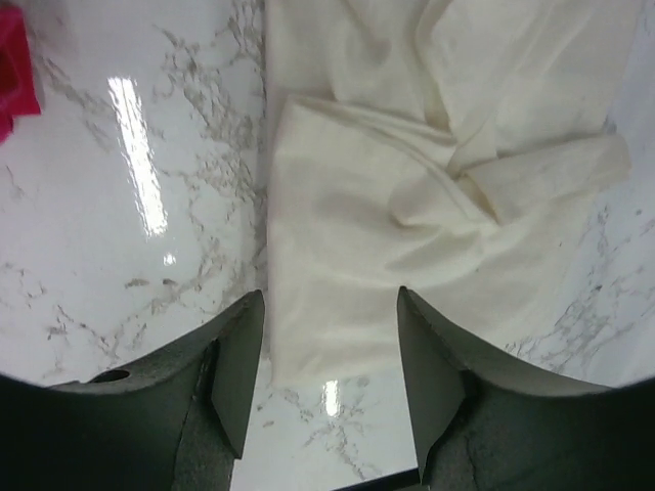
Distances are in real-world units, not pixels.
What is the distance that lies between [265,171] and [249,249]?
0.06 metres

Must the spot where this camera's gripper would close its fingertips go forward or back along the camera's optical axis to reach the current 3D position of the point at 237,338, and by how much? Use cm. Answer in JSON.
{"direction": "back", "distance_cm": 4.3}

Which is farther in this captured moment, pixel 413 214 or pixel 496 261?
pixel 496 261

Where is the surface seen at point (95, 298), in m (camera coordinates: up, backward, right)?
(-0.033, -0.256, -0.153)

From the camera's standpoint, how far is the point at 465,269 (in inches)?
12.74

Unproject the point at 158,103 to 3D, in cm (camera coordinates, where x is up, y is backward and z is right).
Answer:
(7.6, -21.0, -9.3)

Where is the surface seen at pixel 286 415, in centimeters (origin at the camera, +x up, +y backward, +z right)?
(-15.2, -36.1, -4.3)

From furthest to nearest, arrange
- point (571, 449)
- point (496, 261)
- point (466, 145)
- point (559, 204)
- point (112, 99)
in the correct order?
point (496, 261), point (559, 204), point (466, 145), point (112, 99), point (571, 449)

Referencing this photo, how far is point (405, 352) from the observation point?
12.9 cm

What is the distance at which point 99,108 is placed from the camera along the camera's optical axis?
0.20 metres

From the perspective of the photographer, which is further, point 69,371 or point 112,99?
point 69,371

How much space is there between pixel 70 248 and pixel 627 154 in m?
0.40

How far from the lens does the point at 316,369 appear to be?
0.30 metres

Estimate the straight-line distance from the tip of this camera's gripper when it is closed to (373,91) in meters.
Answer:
0.12

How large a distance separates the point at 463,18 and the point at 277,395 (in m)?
0.31

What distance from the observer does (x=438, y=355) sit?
0.287ft

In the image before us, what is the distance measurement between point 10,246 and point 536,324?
0.42 meters

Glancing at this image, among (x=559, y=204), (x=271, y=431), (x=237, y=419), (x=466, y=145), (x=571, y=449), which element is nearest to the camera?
(x=571, y=449)

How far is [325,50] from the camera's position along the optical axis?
8.34 inches

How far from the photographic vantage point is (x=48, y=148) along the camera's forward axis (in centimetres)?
20.7

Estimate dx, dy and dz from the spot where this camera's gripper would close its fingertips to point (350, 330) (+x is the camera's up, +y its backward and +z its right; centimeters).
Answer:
(-4.4, -15.0, 1.5)

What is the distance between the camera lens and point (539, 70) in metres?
0.25

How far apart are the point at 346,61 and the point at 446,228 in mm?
136

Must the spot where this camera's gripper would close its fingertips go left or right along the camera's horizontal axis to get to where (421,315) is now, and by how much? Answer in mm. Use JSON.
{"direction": "right", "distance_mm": 26}

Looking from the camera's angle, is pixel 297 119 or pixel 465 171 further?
pixel 465 171

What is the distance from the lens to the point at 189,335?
3.85 inches

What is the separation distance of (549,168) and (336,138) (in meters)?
0.16
